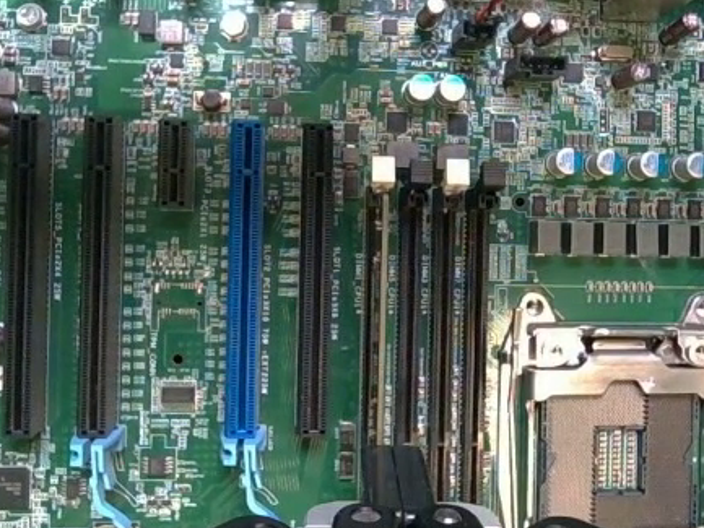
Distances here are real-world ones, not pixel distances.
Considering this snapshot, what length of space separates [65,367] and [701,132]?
211 mm

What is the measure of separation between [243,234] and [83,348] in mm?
56

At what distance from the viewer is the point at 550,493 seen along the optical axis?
0.202 meters

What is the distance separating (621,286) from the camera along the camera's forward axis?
204 mm

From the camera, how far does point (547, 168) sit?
7.86 inches

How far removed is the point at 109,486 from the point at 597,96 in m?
0.186

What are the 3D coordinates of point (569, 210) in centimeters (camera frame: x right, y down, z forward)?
(6.8, -1.7, 20.1)

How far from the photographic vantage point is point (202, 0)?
0.615 feet

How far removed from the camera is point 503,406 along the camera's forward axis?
0.201 metres

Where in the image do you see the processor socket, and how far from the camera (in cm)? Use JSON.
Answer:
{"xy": [625, 429], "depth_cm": 20.4}

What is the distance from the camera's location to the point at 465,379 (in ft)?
0.650

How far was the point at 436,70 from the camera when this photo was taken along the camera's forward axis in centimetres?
19.6

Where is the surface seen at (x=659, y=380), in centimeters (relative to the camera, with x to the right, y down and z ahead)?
(9.6, 3.6, 20.2)

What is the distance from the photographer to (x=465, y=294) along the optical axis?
0.648 feet

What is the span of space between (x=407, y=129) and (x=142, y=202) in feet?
0.272
